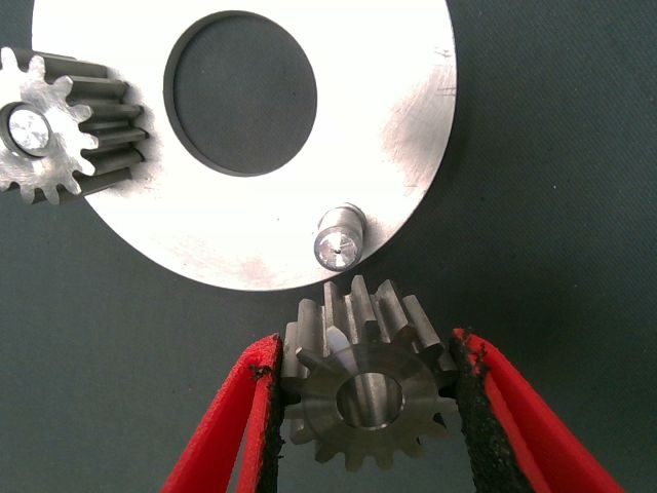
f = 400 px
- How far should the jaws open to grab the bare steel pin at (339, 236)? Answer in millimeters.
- Somewhere near 14 millimeters.
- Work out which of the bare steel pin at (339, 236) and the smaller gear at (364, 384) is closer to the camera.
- The smaller gear is nearer.
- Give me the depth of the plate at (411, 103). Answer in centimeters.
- The plate at (411, 103) sits about 12.5 centimeters away.
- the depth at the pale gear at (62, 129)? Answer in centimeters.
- That's 10.6 centimeters.
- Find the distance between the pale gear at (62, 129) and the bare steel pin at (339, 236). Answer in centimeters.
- 8.1 centimeters or so.
